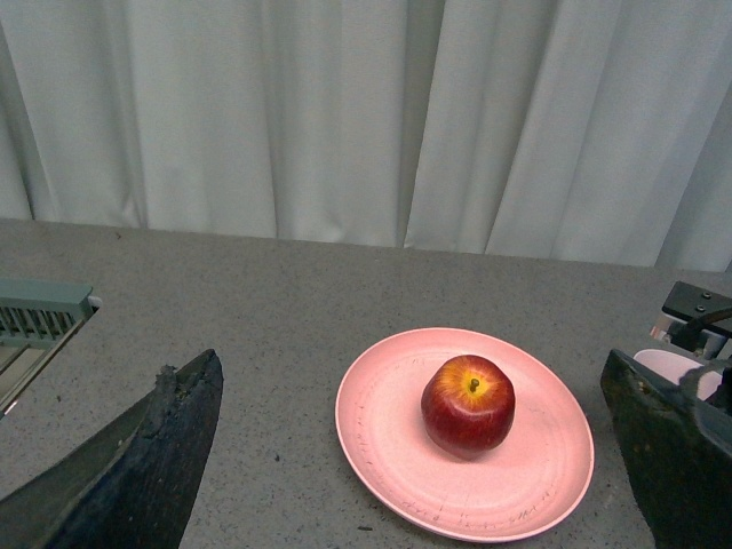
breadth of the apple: 82 millimetres.
